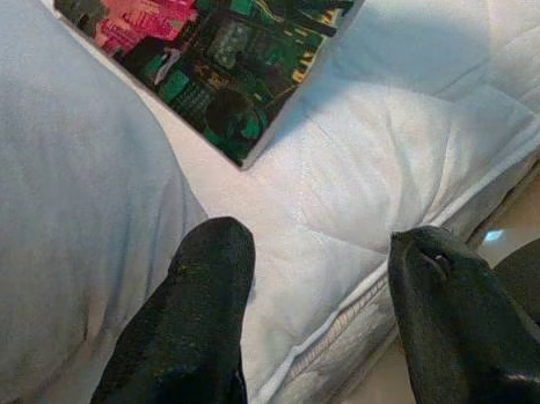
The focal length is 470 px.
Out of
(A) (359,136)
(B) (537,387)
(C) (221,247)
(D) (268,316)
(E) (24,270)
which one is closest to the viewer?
(B) (537,387)

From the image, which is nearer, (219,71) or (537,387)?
(537,387)

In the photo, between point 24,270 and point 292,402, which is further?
point 292,402

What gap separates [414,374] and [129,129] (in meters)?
0.154

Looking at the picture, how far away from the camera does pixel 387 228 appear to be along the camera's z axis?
1.110 ft

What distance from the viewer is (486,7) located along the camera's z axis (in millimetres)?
401

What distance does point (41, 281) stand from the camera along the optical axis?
0.158 metres

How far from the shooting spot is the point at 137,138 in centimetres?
20.0

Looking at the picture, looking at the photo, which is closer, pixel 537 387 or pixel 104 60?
pixel 537 387

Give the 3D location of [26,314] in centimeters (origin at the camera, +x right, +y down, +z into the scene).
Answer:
(-8.0, 3.7, 15.4)

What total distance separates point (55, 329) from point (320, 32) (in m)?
0.207

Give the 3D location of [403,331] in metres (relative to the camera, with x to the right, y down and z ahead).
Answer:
(0.026, 0.026, 0.092)

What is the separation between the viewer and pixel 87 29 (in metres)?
0.344

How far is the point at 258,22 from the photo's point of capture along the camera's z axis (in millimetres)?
287

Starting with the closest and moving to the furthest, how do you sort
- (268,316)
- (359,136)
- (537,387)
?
(537,387), (268,316), (359,136)

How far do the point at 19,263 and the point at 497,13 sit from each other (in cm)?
41.7

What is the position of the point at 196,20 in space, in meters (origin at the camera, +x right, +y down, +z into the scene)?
(-0.048, -0.118, 0.305)

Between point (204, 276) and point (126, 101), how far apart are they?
0.517ft

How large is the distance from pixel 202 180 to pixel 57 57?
12.7cm

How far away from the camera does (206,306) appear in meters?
0.071

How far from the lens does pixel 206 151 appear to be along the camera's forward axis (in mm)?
312

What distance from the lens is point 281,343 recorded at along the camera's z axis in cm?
29.1
